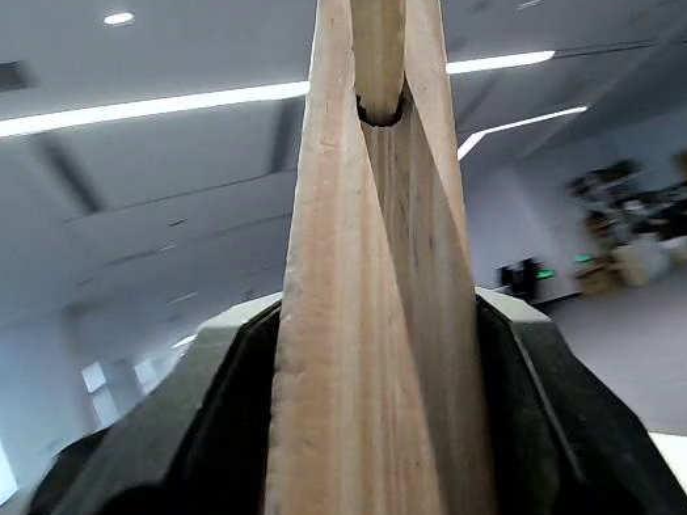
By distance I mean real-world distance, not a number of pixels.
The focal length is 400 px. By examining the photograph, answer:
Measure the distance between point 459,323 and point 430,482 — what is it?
30 mm

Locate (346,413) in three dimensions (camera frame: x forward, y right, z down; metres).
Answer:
(0.072, 0.001, 0.029)

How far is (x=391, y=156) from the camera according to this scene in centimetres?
9.5

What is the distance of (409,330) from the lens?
3.11 inches

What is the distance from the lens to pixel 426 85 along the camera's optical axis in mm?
105

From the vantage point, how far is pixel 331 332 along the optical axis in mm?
79

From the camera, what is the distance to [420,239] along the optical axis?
0.09 m

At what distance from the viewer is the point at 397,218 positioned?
0.09 m

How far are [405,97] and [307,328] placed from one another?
0.06 metres

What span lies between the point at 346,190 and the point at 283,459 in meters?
0.06

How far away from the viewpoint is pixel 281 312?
82mm

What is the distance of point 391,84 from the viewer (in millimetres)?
93

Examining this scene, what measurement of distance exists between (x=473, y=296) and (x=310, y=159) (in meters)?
0.05

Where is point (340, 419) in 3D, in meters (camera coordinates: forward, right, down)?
(0.072, -0.001, 0.030)

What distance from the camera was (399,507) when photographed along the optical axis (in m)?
0.07

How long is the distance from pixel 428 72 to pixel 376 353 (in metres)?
0.07

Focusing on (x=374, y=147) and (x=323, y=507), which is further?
(x=374, y=147)

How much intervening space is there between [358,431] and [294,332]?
2.3cm

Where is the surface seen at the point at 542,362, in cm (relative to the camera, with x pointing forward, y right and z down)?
(6.1, 3.1, 1.7)

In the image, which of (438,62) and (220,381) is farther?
(438,62)
